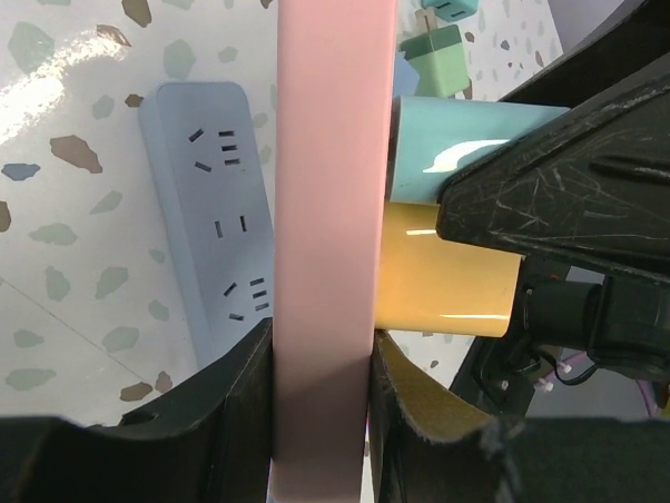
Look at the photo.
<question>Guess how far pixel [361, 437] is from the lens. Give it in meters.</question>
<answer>0.117 m</answer>
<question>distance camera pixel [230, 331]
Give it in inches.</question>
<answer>8.0 in</answer>
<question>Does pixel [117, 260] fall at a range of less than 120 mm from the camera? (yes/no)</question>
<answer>No</answer>
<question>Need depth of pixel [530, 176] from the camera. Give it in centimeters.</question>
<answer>9.6 cm</answer>
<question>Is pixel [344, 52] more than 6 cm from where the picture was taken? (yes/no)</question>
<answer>Yes</answer>
